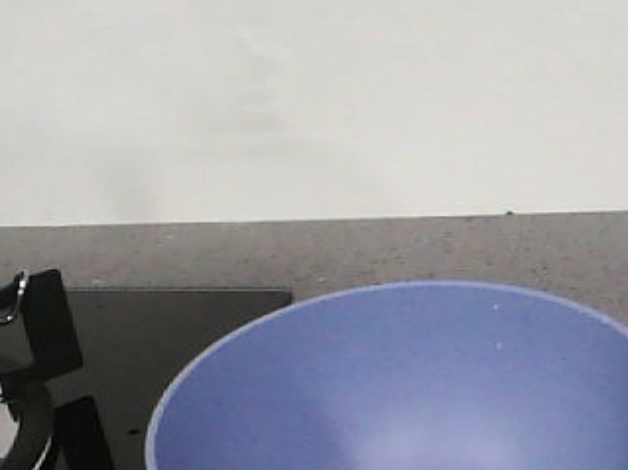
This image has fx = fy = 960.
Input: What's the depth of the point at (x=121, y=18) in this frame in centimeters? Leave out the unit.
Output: 58.4
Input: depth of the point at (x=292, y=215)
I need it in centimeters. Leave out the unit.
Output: 61.5
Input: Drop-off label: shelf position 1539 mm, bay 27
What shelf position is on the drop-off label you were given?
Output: 1539 mm
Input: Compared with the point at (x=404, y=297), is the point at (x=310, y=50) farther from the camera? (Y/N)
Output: Y
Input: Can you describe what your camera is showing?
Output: A blue bowl sits in front of a dark flat panel on a speckled grey surface, with black parts at the left edge and a plain whitish area behind.
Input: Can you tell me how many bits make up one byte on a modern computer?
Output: Eight bits
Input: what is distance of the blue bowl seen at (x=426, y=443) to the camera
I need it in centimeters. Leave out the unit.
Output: 34.2
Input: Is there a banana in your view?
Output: No, there isn't.
